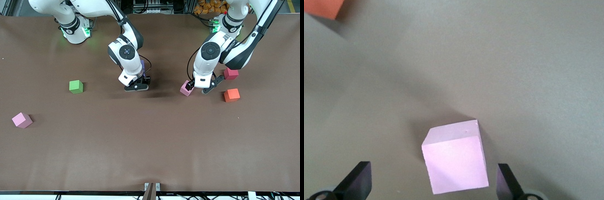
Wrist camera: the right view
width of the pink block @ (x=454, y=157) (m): 0.06
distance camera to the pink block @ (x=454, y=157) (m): 0.23
